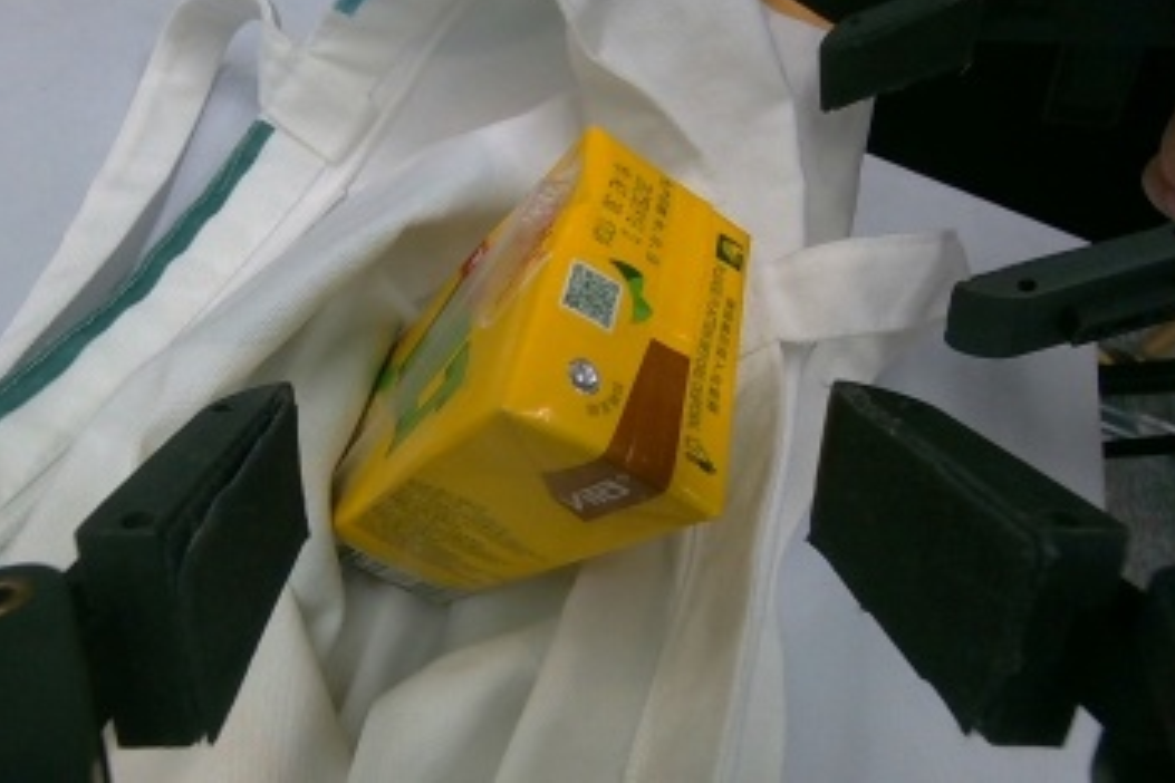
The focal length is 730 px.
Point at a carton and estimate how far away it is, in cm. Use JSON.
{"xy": [540, 453], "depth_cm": 11.3}
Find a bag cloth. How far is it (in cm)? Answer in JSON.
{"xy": [594, 674], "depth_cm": 14.2}
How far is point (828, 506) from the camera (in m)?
0.09
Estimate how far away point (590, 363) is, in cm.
11.4
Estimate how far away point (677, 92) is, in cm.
19.4
